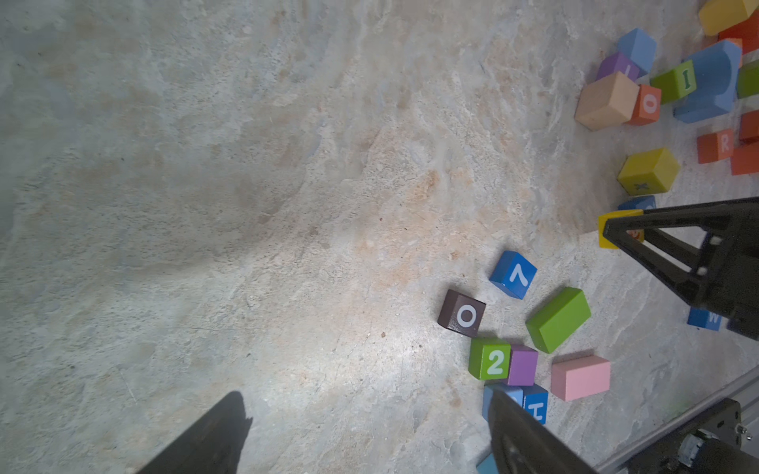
### Measure the sideways offset of the pink block at x=581, y=377 from the jaws. [cm]
20.7 centimetres right

### Measure the sideways offset of the cube at x=610, y=96 from the jaws. [cm]
20.6 centimetres right

### Quick one: in the hand's frame, is the cube at x=610, y=96 up or down from the tool line, and how far (cm)?
9.5 centimetres up

